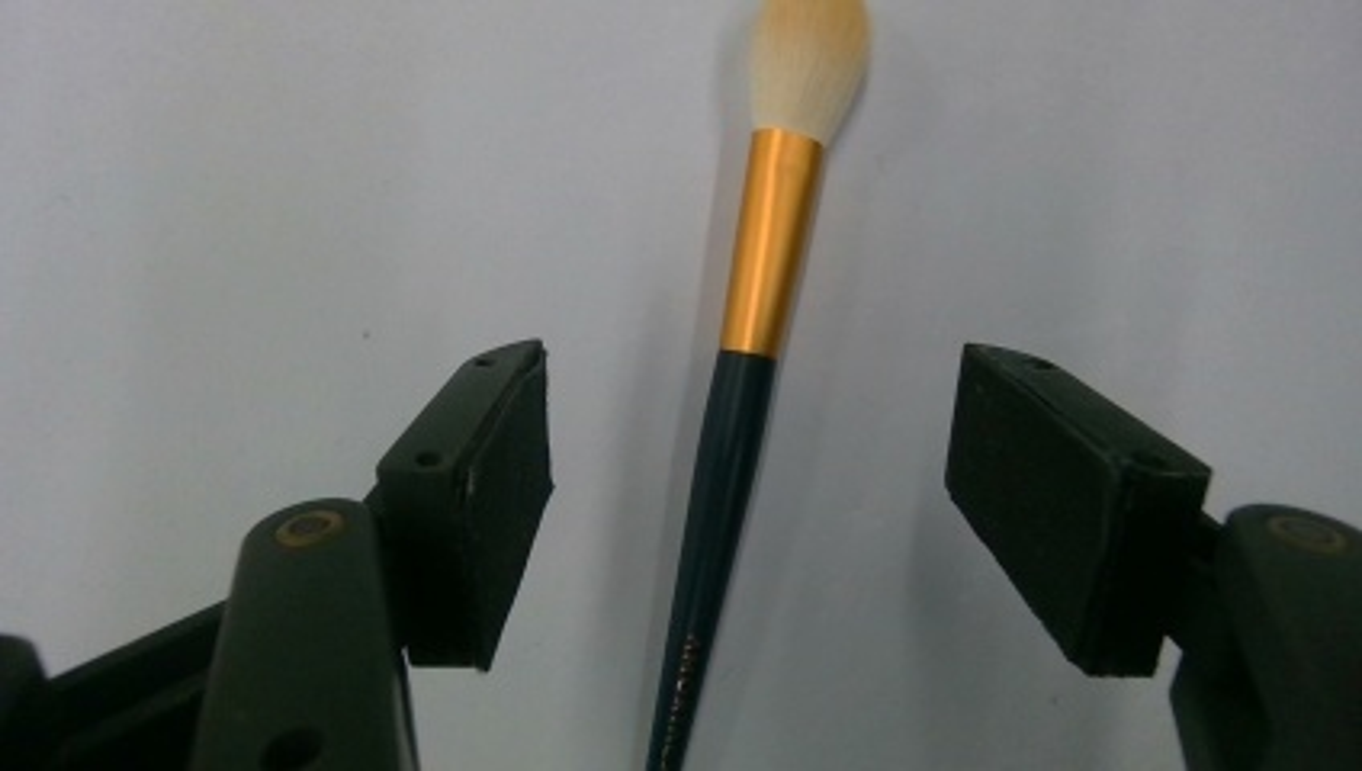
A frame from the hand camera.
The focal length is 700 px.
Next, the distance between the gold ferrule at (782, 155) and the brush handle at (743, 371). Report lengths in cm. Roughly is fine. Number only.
4
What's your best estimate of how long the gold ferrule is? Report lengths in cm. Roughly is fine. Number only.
5
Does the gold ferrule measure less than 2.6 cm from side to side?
yes
